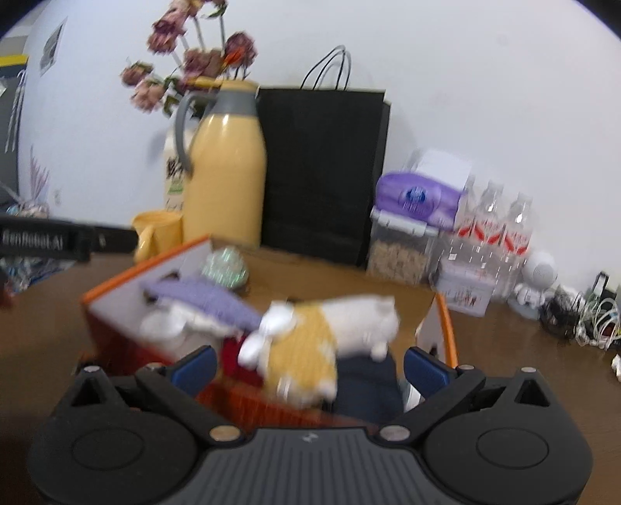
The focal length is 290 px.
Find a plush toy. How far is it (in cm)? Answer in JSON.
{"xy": [294, 348], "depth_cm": 20.4}
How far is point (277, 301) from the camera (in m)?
0.396
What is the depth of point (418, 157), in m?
0.458
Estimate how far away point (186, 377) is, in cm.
9.9
